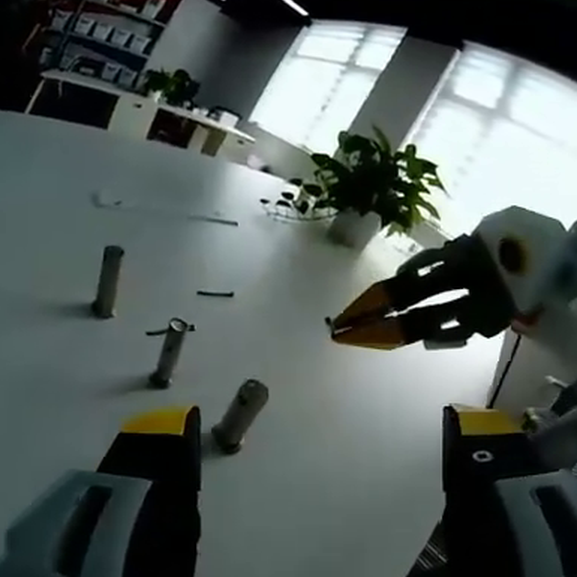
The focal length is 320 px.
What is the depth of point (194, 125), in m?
3.280
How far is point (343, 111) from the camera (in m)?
3.123
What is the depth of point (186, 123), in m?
3.345
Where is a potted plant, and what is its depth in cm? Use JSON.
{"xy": [373, 183], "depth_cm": 86.2}
